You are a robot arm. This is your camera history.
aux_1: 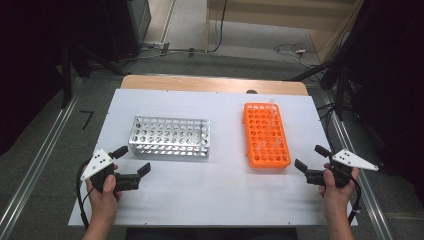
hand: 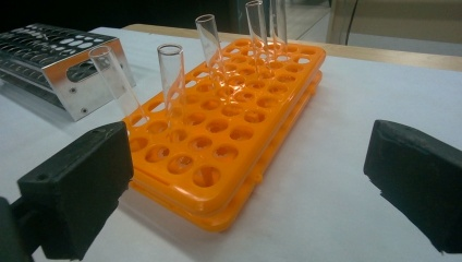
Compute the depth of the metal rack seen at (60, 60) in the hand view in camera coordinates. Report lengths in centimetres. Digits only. 26.9
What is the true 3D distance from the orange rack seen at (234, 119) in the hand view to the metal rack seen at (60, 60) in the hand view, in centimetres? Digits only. 22.5
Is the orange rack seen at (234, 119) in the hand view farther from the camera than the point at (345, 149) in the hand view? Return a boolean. False
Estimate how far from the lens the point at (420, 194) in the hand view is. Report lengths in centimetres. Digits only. 6.7
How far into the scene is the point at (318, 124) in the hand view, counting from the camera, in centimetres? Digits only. 25.2
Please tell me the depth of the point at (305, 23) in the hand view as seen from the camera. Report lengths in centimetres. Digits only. 259.5
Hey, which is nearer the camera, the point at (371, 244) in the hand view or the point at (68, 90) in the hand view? point at (371, 244) in the hand view
